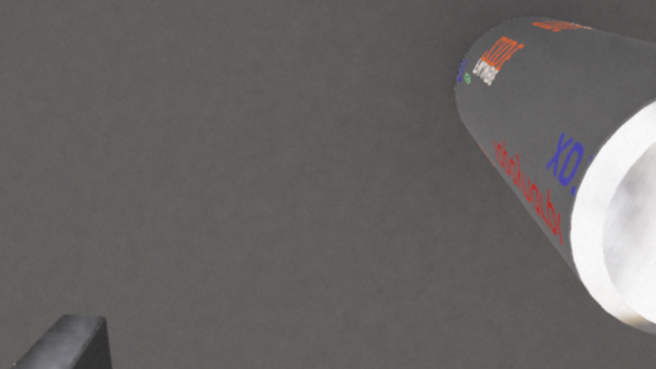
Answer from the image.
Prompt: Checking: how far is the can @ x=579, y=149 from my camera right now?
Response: Around 11.1 centimeters.

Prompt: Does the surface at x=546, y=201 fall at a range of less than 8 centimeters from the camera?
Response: No.

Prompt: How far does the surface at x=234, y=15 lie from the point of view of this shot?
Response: Around 22.4 centimeters.

